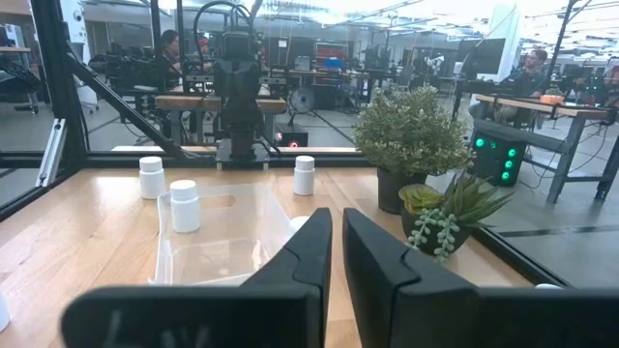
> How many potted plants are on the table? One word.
Two
> Distance of pixel (478, 88) from the lens? Measure in metres.
3.52 metres.
> Which one is more distant from the lens: pixel (521, 101) or pixel (271, 210)?
Pixel (521, 101) is farther.
> Would you say the point at pixel (227, 243) is behind pixel (336, 99), depth-wise, from the camera's view? Reply YES or NO.
NO
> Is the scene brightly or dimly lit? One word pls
Brightly
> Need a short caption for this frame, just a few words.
Gripper over a wooden table in a robotics lab
> How far away from the viewer does pixel (525, 185) sit? Measure in metres.
It's 3.59 metres away.
